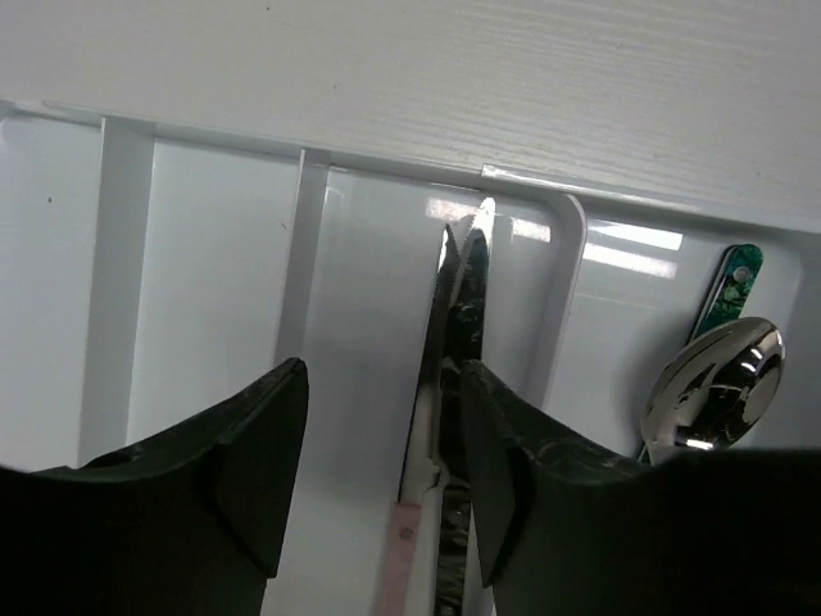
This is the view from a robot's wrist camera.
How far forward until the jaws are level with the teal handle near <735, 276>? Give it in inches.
2.0 inches
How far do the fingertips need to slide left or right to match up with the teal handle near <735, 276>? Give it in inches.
5.2 inches to the right
